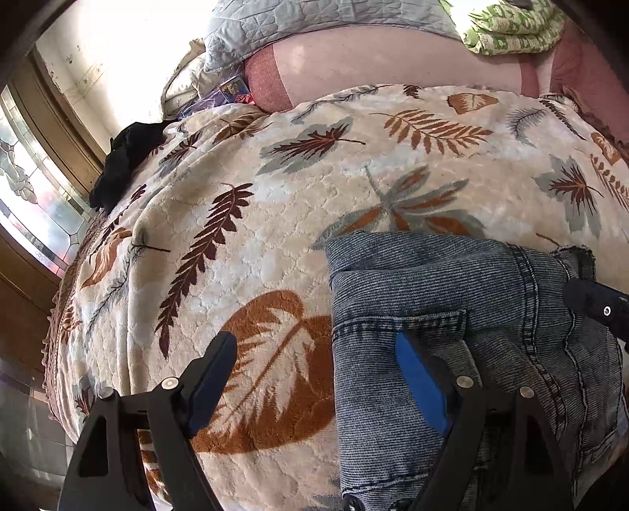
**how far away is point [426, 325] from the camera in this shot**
4.4 inches

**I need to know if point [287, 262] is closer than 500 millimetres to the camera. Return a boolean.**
true

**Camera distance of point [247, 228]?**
9.7 inches

